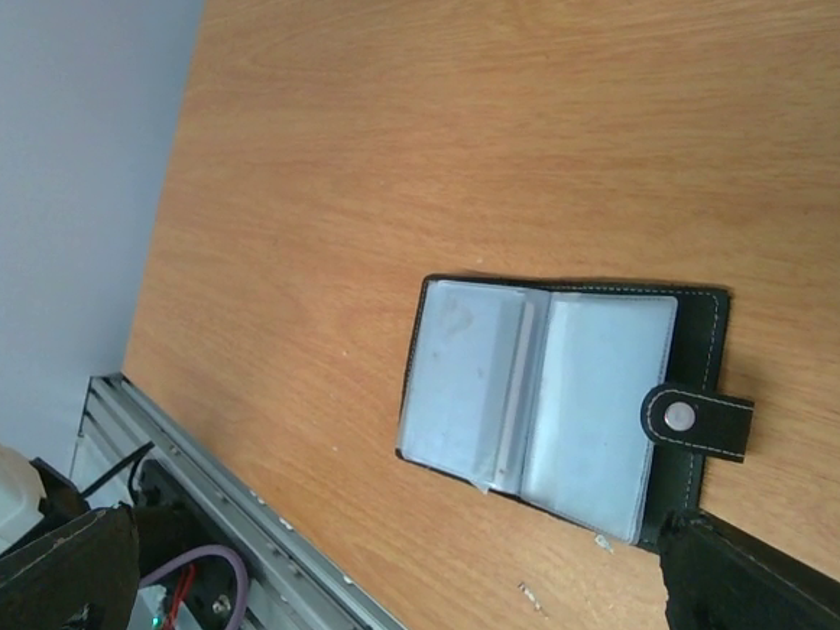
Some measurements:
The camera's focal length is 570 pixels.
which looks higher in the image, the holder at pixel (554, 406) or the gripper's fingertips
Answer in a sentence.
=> In the image, the holder at pixel (554, 406) appears higher than the gripper's fingertips.
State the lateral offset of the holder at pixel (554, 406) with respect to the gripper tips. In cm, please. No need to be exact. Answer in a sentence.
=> Centering the tool tip on the holder at pixel (554, 406) calls for a sideways translation of 7 cm to the right.
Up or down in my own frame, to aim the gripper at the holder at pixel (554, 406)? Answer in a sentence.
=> In the tool frame, pointing straight at the holder at pixel (554, 406) requires the gripper to move down.
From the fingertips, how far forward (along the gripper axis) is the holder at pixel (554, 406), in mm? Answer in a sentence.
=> In the gripper's forward direction, the gap from the tips to the holder at pixel (554, 406) measures 140 mm.
